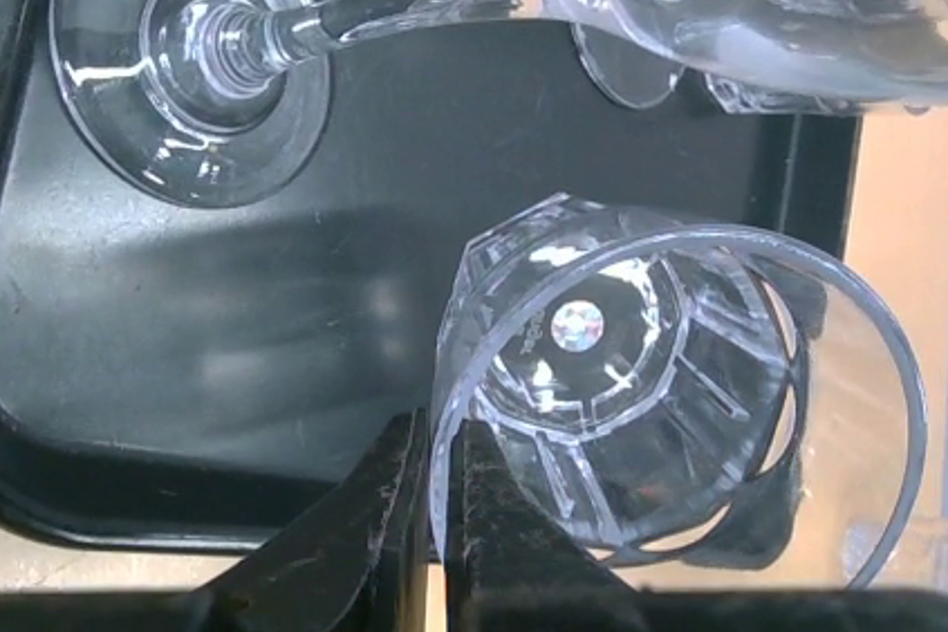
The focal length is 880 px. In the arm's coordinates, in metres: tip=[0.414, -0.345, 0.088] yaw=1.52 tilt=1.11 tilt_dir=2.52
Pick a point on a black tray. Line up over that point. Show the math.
Black tray: pixel (182, 352)
Going straight down, the gripper lands at: (224, 406)
Offset right in the picture: about -0.011 m
Offset up in the picture: about 0.012 m
Picture right, in the arm's axes = (cos(yaw), sin(yaw)) = (cos(1.52), sin(1.52)) = (0.051, 0.999)
Picture up, in the arm's axes = (-sin(yaw), cos(yaw)) = (-0.999, 0.051)
Move = offset right * picture right + offset up * picture up = -0.011 * (0.051, 0.999) + 0.012 * (-0.999, 0.051) = (-0.013, -0.010) m
Goal = tip + move = (0.414, -0.345) + (-0.013, -0.010) = (0.401, -0.355) m
Distance to move = sqrt((-0.013)^2 + (-0.010)^2) = 0.016 m
Already lined up (within 0.02 m)? 0.016 < 0.02, so yes
